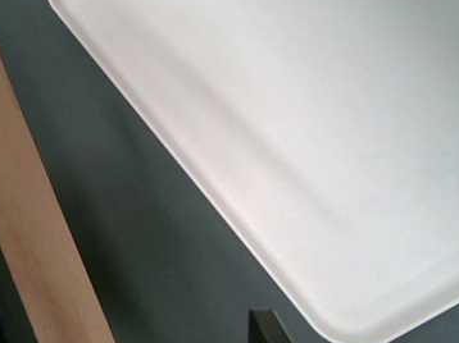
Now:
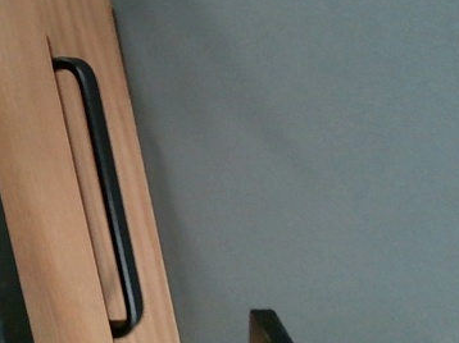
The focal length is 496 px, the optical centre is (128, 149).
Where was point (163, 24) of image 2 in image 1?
out of view
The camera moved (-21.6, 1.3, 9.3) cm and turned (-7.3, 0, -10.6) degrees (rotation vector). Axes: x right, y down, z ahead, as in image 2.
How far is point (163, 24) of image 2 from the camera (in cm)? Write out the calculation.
Match in image 1: out of view, so can't triangulate
Depth by eye ≈ 38.8 cm
